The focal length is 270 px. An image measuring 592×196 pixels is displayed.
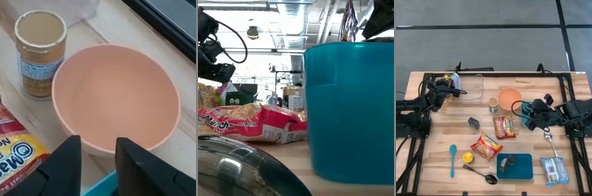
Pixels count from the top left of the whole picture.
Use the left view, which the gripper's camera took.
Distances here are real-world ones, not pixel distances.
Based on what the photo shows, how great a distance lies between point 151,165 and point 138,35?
16.74 inches

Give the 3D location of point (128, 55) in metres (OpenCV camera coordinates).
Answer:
(0.039, -0.056, 0.354)

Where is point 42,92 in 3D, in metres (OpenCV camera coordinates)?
(-0.074, -0.008, 0.351)

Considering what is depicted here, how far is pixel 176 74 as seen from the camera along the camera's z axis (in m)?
0.446

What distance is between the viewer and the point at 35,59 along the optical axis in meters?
0.295

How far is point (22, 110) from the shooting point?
0.359m

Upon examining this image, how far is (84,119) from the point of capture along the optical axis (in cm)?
35.6

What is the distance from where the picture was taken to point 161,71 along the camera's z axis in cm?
34.2

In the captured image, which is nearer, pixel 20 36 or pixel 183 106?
pixel 20 36

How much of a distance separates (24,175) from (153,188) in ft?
0.743

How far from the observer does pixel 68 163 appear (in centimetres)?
7.8

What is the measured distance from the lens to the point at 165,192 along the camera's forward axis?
0.064 meters

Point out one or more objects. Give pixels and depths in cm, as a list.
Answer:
- peach bowl (116, 96): 37.6 cm

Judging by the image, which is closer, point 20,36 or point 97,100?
point 20,36

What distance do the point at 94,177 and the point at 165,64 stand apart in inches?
8.99

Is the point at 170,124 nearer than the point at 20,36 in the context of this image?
No

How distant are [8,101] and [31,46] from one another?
11.6 cm

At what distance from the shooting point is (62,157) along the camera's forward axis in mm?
82
